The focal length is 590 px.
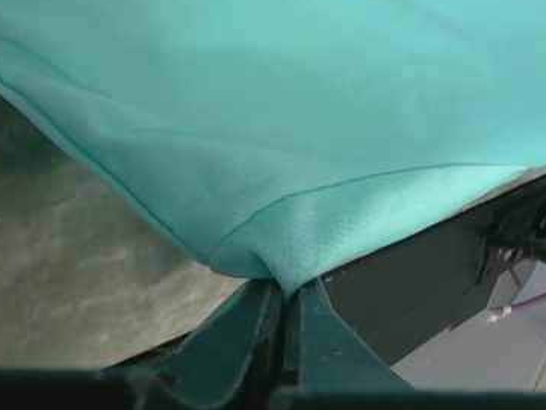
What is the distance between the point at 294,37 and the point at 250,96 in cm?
3.1

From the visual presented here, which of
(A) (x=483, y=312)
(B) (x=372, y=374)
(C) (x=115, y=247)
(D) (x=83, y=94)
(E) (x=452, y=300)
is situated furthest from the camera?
(A) (x=483, y=312)

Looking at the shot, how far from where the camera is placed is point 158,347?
26.2cm

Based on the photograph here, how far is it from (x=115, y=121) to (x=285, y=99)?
2.46 inches

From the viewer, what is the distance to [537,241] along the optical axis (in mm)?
495

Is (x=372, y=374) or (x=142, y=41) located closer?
(x=372, y=374)

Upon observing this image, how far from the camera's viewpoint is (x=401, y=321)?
0.424 m

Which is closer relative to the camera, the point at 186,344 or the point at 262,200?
the point at 186,344

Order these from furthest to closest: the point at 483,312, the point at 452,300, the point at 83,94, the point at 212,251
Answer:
the point at 483,312 > the point at 452,300 > the point at 83,94 > the point at 212,251

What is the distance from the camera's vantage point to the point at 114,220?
216mm

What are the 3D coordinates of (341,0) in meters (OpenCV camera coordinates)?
(0.026, -0.079, 0.227)

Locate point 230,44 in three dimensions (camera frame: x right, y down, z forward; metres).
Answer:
(-0.014, -0.054, 0.200)

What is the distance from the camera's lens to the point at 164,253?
0.240 m

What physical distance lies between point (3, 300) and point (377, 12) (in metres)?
0.175

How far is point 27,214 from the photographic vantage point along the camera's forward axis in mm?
192

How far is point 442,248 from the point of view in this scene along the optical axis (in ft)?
1.379

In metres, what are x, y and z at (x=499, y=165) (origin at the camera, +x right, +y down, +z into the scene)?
(0.100, -0.017, 0.254)

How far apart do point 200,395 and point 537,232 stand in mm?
509

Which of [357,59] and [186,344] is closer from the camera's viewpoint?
[186,344]

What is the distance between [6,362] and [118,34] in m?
0.120

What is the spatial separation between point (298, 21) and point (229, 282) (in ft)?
0.402

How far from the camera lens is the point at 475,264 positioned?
0.480 metres

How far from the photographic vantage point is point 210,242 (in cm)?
15.3
